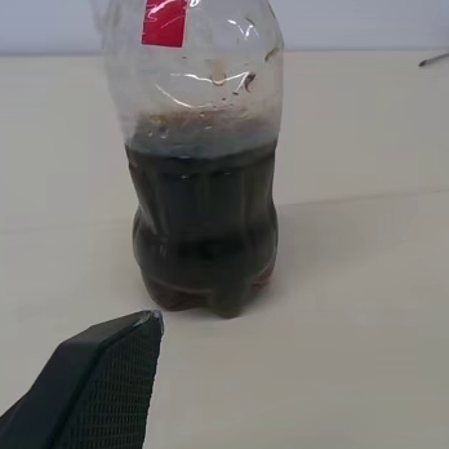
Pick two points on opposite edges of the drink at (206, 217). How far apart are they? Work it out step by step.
True span ≈ 5.9 cm
Edges: (134, 219), (275, 217)
Span in pixels = √((275 - 134)² + (219 - 217)²) = 141 px
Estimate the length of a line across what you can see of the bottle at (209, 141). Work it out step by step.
True span ≈ 5.6 cm
Edges: (125, 141), (276, 141)
Span in pixels = 276 - 125 = 151 px
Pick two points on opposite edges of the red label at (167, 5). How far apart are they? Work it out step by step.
True span ≈ 1.3 cm
Edges: (147, 2), (185, 8)
Span in pixels = √((185 - 147)² + (8 - 2)²) = 38 px
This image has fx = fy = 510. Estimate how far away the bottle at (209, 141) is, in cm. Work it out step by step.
Distance = focal length · true span / span in pixels = 510 · 5.6 / 151 = 18.9 cm
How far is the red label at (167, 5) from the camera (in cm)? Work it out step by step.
Distance = focal length · true span / span in pixels = 510 · 1.3 / 38 = 17.4 cm
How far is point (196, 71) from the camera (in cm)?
17.8
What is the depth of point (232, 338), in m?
0.203
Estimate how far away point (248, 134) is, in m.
0.183
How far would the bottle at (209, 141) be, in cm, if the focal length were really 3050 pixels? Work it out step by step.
Distance = focal length · true span / span in pixels = 3050 · 5.6 / 151 = 113.1 cm
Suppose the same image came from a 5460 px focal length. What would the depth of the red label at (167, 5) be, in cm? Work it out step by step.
Distance = focal length · true span / span in pixels = 5460 · 1.3 / 38 = 186.8 cm
